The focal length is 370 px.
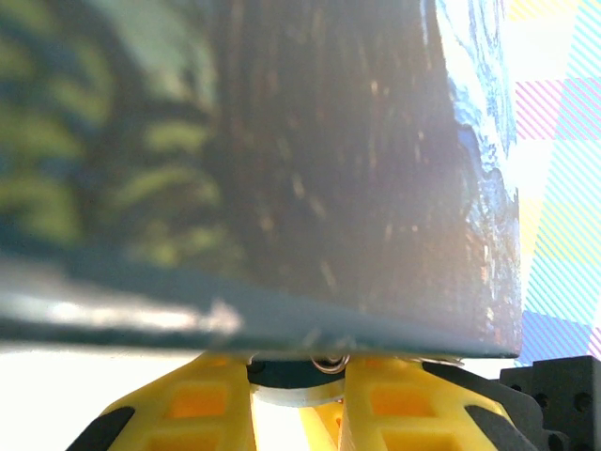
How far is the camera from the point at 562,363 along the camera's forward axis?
133 mm

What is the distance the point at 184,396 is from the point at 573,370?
0.443ft

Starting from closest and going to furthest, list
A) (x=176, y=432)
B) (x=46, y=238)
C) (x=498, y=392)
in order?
(x=46, y=238)
(x=176, y=432)
(x=498, y=392)

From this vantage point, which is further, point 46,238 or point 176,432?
point 176,432

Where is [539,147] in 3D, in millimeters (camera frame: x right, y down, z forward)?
(369, -120, 551)

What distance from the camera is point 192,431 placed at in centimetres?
5.7

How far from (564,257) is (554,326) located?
107 millimetres

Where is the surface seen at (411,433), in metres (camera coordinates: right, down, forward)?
(0.018, 0.032, 0.057)

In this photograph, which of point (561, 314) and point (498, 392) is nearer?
point (498, 392)

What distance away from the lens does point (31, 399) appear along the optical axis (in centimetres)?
10.0

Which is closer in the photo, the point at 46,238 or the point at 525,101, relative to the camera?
the point at 46,238

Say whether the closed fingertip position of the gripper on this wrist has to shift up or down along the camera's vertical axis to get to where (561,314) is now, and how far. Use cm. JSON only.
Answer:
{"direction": "down", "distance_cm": 9.7}

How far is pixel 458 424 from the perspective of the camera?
5.7cm

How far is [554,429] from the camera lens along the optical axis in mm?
125

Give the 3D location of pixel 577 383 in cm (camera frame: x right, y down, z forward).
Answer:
(9.7, 5.4, 12.6)

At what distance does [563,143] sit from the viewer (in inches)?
20.98

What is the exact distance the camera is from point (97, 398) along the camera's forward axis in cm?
11.5

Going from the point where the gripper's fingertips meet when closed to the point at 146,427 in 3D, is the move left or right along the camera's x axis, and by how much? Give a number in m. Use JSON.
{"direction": "left", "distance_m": 0.024}

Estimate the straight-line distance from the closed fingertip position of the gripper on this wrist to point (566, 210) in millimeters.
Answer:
600

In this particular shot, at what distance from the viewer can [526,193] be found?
565 millimetres

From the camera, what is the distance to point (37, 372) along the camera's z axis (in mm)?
100

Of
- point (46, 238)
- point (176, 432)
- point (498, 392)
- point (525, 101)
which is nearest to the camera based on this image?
point (46, 238)

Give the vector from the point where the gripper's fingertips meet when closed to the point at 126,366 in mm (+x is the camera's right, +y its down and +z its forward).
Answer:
(-57, 11, 29)

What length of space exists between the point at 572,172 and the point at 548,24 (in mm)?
218

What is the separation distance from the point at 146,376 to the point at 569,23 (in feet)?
2.237

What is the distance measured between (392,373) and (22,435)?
3.99 inches

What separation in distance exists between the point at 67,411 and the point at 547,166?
2.106 ft
